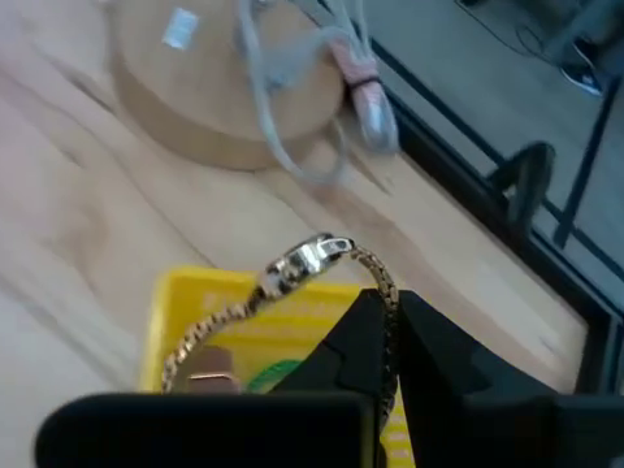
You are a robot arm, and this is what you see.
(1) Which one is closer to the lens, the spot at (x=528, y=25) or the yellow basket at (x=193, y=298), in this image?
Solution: yellow basket at (x=193, y=298)
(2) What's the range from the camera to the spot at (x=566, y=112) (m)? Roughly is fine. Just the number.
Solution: 2.3
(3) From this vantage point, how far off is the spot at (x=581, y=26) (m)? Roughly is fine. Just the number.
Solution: 2.7
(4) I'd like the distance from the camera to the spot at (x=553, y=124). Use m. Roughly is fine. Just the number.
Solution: 2.2
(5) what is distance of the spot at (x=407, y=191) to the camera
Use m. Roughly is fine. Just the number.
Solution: 0.3
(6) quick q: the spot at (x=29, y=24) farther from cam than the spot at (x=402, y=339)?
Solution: yep
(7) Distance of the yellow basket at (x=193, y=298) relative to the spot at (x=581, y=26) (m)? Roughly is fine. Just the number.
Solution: 3.4
